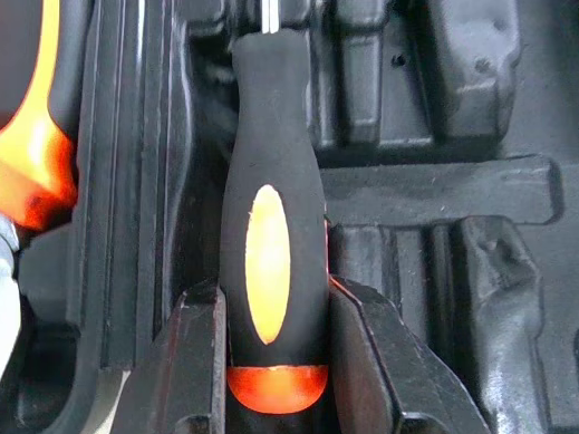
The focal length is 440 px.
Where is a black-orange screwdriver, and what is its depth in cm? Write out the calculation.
Position in the image: (274, 268)
Edges: (223, 206), (325, 206)
Size in pixels = 325 - 223 = 102 px
Real size ≈ 2.1 cm
Distance = focal length · real size / size in pixels = 440 · 2.1 / 102 = 9.1 cm
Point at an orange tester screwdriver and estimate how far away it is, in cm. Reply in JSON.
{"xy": [27, 175], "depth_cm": 10.2}
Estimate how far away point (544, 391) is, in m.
0.090
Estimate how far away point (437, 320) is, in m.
0.102
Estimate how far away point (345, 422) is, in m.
0.077
